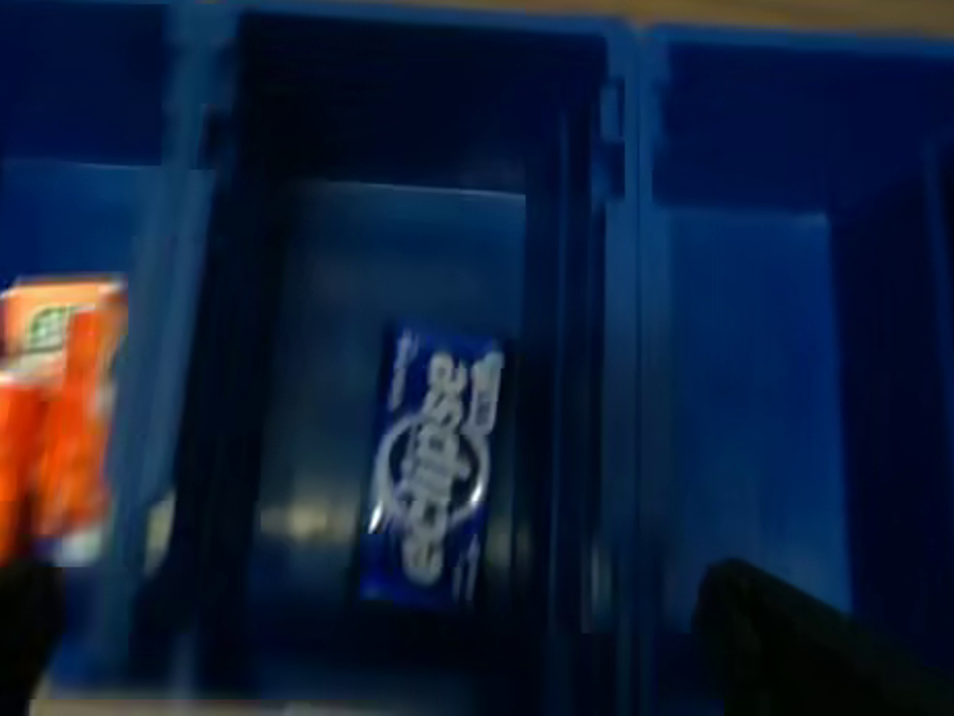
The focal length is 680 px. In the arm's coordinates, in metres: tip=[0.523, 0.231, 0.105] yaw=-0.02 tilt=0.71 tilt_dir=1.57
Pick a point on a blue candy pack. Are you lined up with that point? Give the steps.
Blue candy pack: pixel (435, 462)
Spot straight below the gripper: (396, 532)
Gap right in the image ≈ 0.011 m
Gap up in the image ≈ 0.018 m
Image right, in the arm's axes = (cos(yaw), sin(yaw)) = (cos(-0.02), sin(-0.02)) = (1.000, -0.020)
Image up, in the arm's axes = (-sin(yaw), cos(yaw)) = (0.020, 1.000)
Move = gap right * image right + gap up * image up = 0.011 * (1.000, -0.020) + 0.018 * (0.020, 1.000) = (0.011, 0.018) m
New position = tip + move = (0.523, 0.231) + (0.011, 0.018) = (0.534, 0.249) m
Distance to move = sqrt(0.011^2 + 0.018^2) = 0.021 m
Lined up (within 0.02 m)? 0.021 >= 0.02, so no
